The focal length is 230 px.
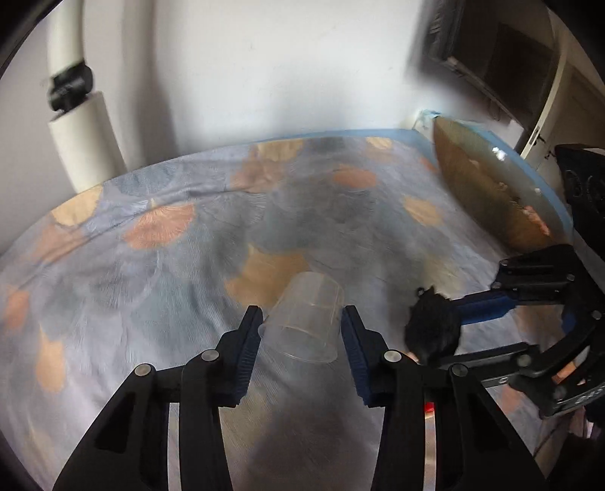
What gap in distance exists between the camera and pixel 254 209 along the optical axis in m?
0.180

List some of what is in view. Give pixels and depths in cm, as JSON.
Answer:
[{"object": "bed", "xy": [151, 264], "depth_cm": 12.5}]

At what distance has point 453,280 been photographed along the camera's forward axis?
0.547 ft

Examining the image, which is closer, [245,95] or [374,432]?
[374,432]

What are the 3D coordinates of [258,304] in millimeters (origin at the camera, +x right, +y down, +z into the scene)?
(-25, 32, 137)

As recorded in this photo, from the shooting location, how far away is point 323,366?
120 mm

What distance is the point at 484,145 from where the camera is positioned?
0.899ft

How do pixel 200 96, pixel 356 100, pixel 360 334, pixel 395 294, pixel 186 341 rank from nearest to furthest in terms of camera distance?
pixel 360 334 < pixel 186 341 < pixel 395 294 < pixel 200 96 < pixel 356 100

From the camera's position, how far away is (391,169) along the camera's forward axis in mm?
254

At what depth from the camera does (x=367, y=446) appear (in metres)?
0.092

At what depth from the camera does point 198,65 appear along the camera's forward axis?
0.499 feet

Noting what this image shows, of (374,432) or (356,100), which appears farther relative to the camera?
(356,100)

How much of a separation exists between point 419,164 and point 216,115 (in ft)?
0.889

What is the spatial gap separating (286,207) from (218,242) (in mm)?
66

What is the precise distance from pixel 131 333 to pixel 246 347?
0.077m

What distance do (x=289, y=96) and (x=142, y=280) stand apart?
247mm

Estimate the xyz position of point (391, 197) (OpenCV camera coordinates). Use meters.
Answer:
(0.093, -0.056, 0.217)

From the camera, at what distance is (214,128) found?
21.8 centimetres
